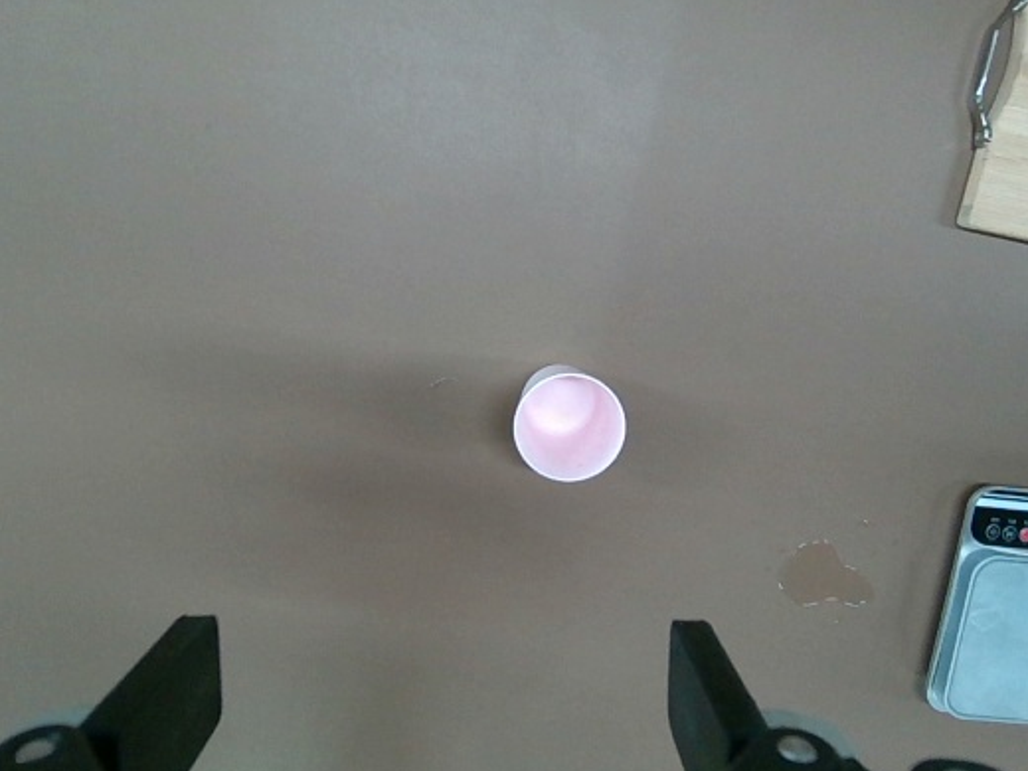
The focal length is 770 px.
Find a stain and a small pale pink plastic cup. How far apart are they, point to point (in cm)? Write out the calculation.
Stain: pixel (813, 576), depth ≈ 64.4 cm
Small pale pink plastic cup: pixel (572, 420), depth ≈ 59.8 cm
Difference in the image plane ≈ 25.0 cm
Depth difference = 64.4 − 59.8 = 4.6 cm
Total distance = √(difference in the image plane² + depth difference²) = √(25.0² + 4.6²) = 25.4 cm
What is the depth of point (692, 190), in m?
0.586
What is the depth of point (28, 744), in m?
0.106
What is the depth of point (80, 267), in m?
0.574
